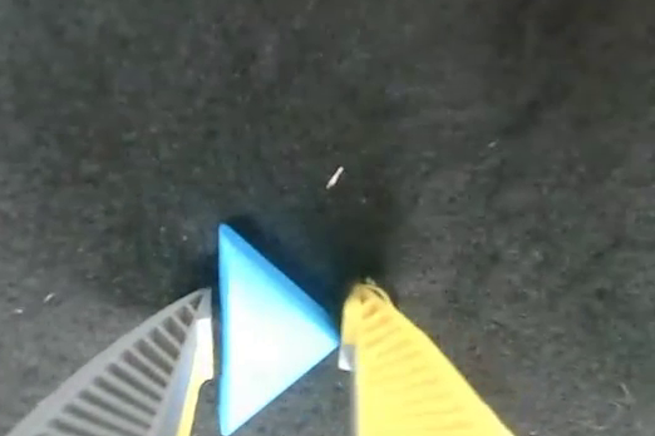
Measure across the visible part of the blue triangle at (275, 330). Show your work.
Real size ≈ 2.2 cm
Edges: (221, 330), (335, 330)
Apparent size = 335 - 221 = 114 px
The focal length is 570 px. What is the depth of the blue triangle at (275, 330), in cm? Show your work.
Distance from the camera = focal length * real size / apparent size = 570 * 2.2 / 114 = 11.0 cm
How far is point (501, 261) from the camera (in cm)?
11.6
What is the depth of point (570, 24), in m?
0.096
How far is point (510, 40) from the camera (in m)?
0.096
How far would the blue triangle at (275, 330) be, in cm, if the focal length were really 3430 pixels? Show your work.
Distance from the camera = focal length * real size / apparent size = 3430 * 2.2 / 114 = 66.2 cm
